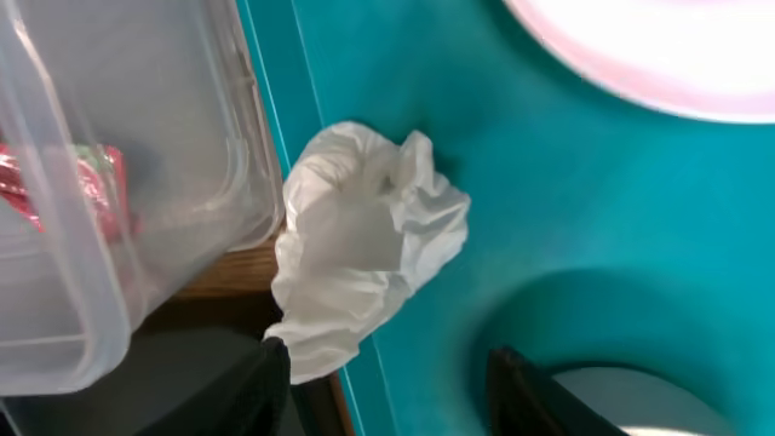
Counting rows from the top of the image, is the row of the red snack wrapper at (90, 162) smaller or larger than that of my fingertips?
Smaller.
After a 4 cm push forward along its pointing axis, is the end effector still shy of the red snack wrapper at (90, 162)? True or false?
True.
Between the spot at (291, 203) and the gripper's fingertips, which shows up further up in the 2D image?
The spot at (291, 203).
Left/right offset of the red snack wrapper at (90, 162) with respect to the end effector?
Left by 0.129 m.
